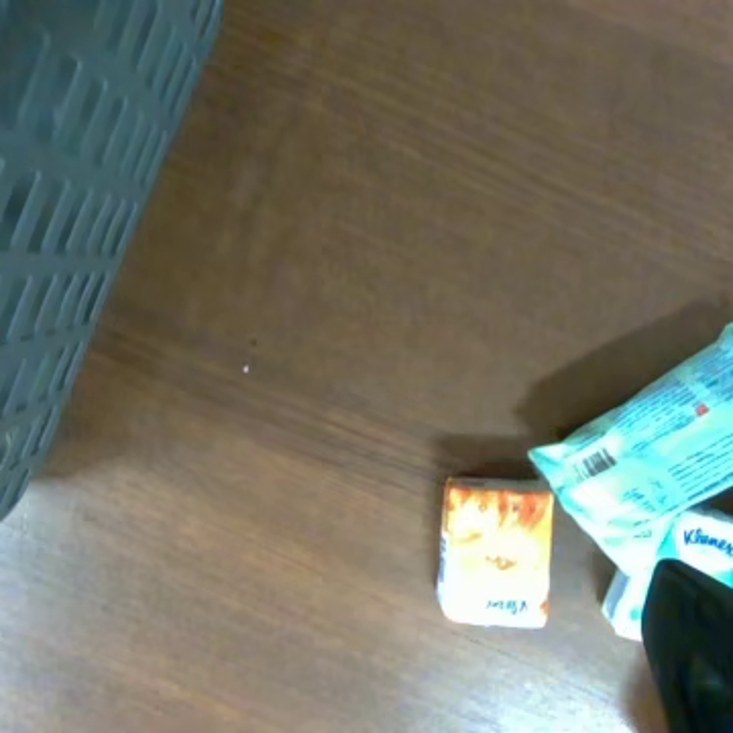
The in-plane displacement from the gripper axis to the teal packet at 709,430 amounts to 186 mm right and 94 mm down.
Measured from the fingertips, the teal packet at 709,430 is 290 mm away.
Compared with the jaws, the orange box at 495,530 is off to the right.
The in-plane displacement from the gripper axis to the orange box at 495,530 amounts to 89 mm right and 155 mm down.
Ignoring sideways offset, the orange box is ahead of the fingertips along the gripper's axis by 202 mm.
